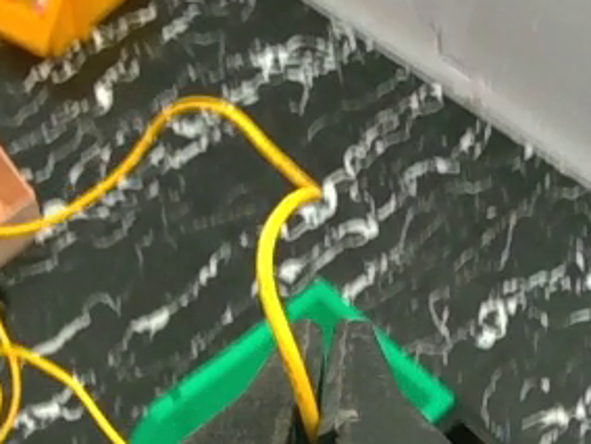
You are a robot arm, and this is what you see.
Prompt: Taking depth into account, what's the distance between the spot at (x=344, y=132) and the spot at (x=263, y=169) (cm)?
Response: 8.5 cm.

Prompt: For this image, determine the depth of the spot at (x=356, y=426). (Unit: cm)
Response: 9.3 cm.

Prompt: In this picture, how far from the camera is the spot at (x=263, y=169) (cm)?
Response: 76.5 cm.

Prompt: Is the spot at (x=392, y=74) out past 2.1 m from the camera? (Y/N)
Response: N.

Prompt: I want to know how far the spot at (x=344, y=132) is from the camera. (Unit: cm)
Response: 79.9 cm.

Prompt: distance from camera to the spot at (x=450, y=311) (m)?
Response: 0.685 m.

